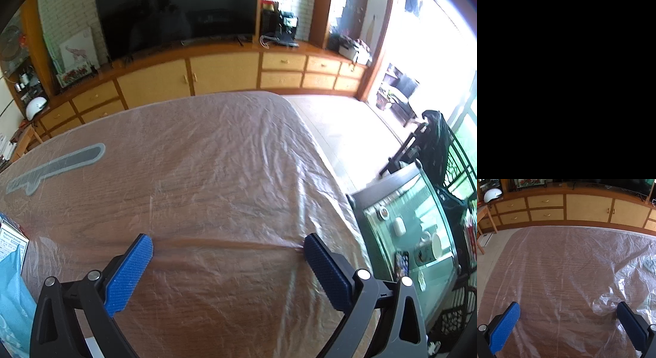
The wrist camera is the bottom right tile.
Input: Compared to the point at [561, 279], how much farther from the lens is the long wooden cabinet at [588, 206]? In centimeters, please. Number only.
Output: 110.2
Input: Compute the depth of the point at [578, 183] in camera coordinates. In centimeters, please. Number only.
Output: 122.7
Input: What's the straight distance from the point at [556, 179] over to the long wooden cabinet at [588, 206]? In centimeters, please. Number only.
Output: 69.0
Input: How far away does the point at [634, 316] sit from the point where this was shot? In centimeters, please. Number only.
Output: 7.7
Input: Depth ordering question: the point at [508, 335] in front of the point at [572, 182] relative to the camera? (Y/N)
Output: Y
